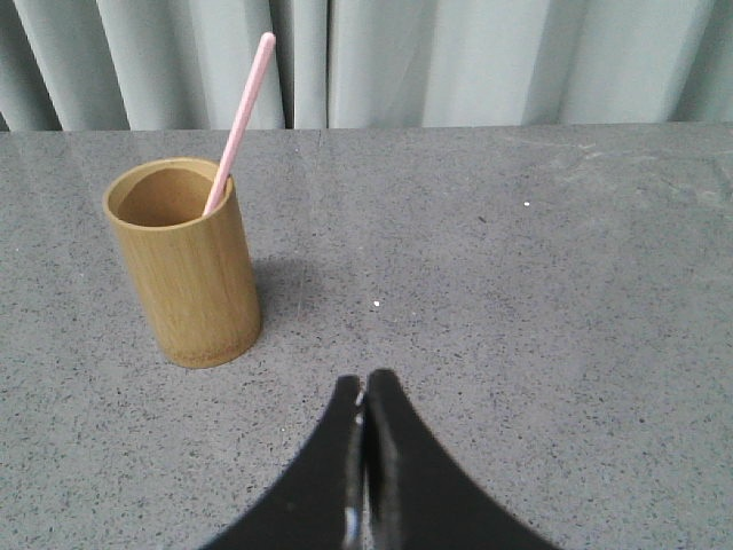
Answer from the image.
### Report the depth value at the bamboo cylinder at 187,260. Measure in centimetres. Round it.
34 cm

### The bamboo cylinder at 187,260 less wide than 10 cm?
yes

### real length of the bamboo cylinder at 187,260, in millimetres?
148 mm

